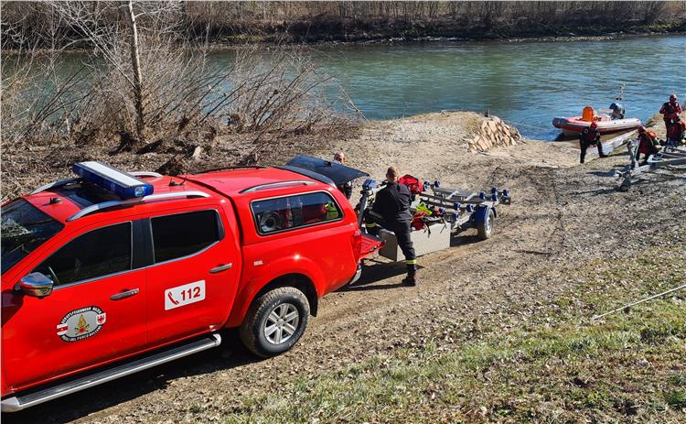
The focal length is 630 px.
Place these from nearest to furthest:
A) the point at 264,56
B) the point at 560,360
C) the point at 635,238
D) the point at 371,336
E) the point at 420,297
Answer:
the point at 560,360 → the point at 371,336 → the point at 420,297 → the point at 635,238 → the point at 264,56

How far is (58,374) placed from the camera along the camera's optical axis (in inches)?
200

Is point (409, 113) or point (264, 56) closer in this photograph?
point (264, 56)

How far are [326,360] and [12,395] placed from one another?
2844 millimetres

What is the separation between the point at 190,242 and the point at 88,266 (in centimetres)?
94

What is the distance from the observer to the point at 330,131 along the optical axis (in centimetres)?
1848

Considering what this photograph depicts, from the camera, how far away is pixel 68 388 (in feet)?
16.4

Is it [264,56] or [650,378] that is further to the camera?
[264,56]

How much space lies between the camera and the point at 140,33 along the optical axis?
1602cm

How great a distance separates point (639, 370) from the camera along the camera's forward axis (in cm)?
525

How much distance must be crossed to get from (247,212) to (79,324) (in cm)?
185

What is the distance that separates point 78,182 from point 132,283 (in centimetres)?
139

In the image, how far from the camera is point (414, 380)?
5.52 metres

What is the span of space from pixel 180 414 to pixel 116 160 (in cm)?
926

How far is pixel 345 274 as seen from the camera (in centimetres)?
709

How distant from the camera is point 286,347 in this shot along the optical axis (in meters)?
6.50

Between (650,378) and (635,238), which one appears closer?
(650,378)

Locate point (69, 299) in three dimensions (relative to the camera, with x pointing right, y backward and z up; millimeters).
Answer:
(-2168, -4988, -697)

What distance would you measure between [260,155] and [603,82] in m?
29.8

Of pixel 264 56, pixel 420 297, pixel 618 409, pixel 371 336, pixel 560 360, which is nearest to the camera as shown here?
pixel 618 409

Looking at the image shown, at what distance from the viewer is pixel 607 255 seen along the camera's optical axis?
30.8 ft

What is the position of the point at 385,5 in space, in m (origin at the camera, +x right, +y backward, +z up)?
(3.92, -57.91, 19.05)

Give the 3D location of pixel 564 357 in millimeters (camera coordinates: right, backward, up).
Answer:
(2001, -5668, -1312)
